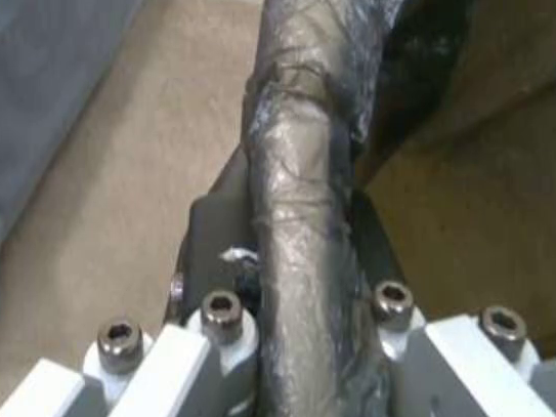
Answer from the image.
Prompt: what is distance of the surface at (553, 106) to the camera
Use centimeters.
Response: Close to 20.7 centimeters.

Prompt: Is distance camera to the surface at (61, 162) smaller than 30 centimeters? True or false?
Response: false

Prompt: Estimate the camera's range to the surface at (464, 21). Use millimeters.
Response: Close to 185 millimeters.

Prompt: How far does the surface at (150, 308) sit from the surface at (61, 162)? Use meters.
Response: Best guess: 0.243 meters.

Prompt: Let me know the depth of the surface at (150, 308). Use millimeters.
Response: Estimated at 607 millimeters.

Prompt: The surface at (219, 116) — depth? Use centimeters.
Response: About 81.9 centimeters from the camera.

